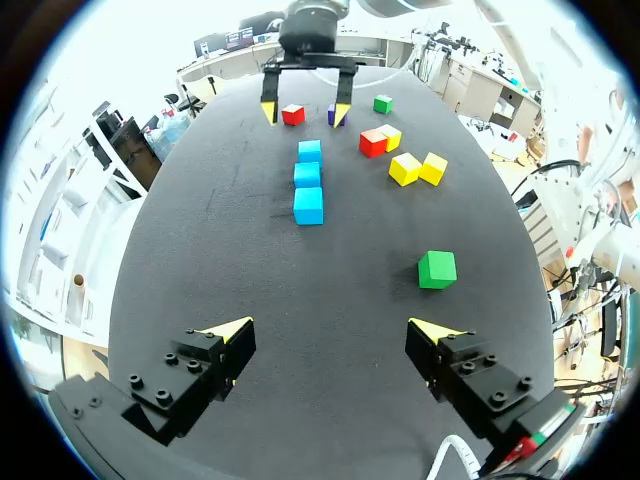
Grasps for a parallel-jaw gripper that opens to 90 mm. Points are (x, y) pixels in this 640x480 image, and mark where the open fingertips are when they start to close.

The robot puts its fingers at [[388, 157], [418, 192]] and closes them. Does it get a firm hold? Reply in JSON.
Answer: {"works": true}

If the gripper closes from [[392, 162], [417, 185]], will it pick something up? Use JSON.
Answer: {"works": true}

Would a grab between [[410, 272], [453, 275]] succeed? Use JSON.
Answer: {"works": true}

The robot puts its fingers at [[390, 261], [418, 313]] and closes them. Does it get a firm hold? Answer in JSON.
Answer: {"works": false, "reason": "misses"}

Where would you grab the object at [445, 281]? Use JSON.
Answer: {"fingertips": [[430, 310], [437, 242]]}

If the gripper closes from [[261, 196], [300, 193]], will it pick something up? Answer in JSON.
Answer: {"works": false, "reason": "slips"}

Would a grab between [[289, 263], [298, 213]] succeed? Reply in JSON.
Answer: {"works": false, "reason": "finger_hits_object"}

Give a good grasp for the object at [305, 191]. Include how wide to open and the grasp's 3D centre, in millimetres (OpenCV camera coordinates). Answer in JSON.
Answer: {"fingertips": [[288, 212], [332, 211]], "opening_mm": 51, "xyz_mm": [-22, -38, 242]}

